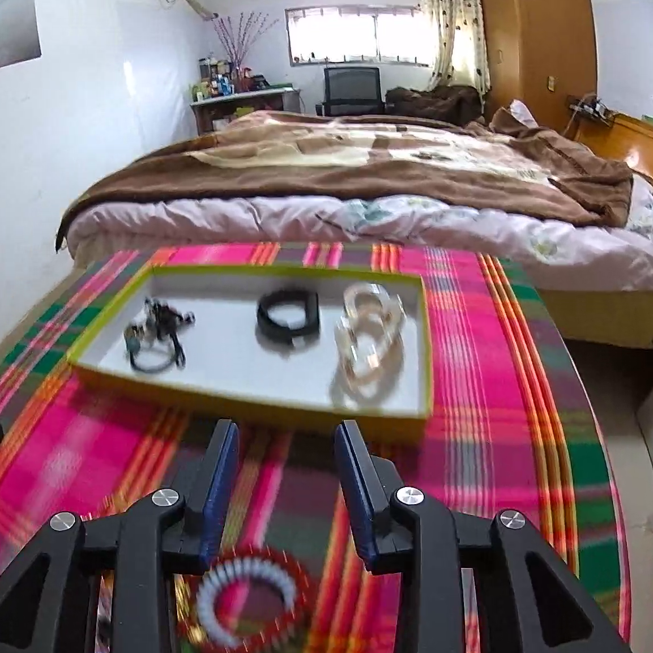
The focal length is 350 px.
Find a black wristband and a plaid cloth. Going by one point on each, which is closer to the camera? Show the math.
Black wristband: at (278, 332), depth ≈ 27.7 cm
Plaid cloth: at (511, 437), depth ≈ 19.4 cm
Compare the depths: 19.4 < 27.7
Answer: plaid cloth
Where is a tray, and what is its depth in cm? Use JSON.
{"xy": [237, 375], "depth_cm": 26.4}
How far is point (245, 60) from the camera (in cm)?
212.5
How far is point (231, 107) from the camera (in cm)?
221.5
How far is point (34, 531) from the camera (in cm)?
17.1
